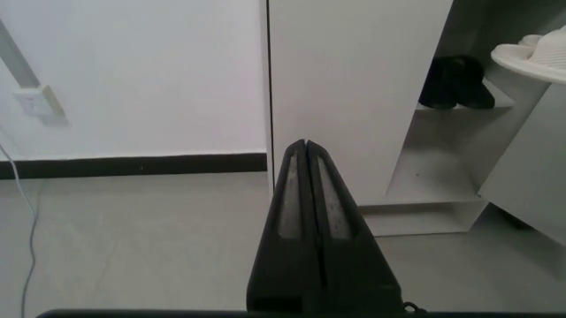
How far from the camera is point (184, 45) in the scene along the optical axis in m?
0.69

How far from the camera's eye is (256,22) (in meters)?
0.65

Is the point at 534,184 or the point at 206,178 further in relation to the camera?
the point at 206,178

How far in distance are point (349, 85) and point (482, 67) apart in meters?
0.38

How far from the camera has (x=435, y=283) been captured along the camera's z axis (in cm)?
70.7

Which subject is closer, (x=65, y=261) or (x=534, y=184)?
(x=534, y=184)

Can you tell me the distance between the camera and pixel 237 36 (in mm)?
688

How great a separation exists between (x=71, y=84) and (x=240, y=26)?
18.40 inches

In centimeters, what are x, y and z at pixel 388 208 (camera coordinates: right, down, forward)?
(30.3, 13.4, 82.9)

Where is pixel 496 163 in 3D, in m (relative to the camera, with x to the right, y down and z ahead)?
(0.471, 0.005, 0.636)

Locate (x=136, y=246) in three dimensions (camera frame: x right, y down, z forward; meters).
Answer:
(-0.389, 0.225, 0.776)

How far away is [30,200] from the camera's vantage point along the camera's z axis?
0.89 metres

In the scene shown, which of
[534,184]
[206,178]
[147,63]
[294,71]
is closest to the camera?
[294,71]

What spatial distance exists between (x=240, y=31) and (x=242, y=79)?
0.12 meters

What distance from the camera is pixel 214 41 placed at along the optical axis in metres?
0.69

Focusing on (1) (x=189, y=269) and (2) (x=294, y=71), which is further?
(1) (x=189, y=269)

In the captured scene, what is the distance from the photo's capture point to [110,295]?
27.02 inches

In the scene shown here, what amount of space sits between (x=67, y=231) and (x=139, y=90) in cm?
44.8

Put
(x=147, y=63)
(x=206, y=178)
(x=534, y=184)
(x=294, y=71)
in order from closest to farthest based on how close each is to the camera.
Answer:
(x=294, y=71) < (x=534, y=184) < (x=147, y=63) < (x=206, y=178)

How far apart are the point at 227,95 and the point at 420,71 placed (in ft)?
1.61

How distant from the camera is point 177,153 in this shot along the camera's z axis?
0.90m

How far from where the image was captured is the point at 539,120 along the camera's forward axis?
21.36 inches

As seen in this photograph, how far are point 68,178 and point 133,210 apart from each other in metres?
0.28
